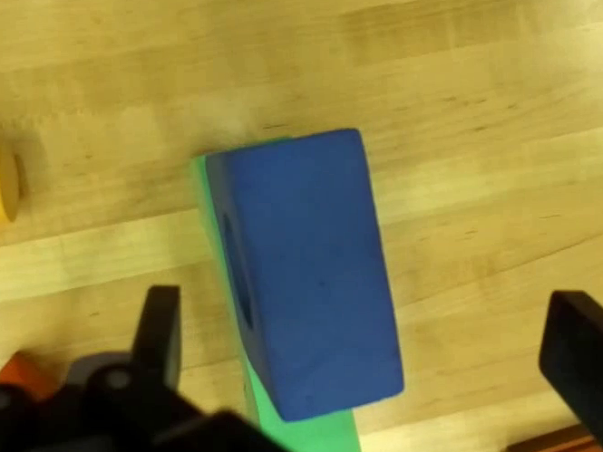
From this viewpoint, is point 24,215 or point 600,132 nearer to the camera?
point 24,215

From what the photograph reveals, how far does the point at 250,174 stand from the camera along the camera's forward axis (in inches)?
6.70

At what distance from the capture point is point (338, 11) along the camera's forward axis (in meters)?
0.326

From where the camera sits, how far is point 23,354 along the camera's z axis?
1.001ft

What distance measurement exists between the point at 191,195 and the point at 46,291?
0.083 meters

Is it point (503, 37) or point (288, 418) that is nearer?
point (288, 418)

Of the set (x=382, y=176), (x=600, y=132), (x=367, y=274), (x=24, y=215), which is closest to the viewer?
(x=367, y=274)

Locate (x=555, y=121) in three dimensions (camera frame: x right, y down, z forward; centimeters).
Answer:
(12.9, -5.3, 35.4)

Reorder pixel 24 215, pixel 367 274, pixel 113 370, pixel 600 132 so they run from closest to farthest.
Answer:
pixel 113 370 < pixel 367 274 < pixel 24 215 < pixel 600 132

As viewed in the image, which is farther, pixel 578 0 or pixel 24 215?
pixel 578 0

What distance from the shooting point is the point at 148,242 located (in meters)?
0.314

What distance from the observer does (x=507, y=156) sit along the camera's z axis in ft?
1.148

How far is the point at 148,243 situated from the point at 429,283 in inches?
5.66

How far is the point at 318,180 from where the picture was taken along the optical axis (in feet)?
0.570

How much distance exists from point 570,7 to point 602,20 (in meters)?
0.019

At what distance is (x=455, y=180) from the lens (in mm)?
345

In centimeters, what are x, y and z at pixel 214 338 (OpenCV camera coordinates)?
(-4.3, 5.6, 32.4)

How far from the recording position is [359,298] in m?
0.178

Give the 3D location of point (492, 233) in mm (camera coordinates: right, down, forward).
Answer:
(97, 4, 352)

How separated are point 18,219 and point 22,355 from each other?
6.4 cm

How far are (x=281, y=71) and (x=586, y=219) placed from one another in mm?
178

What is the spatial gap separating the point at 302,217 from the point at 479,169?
0.197 meters

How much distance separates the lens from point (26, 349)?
306 mm
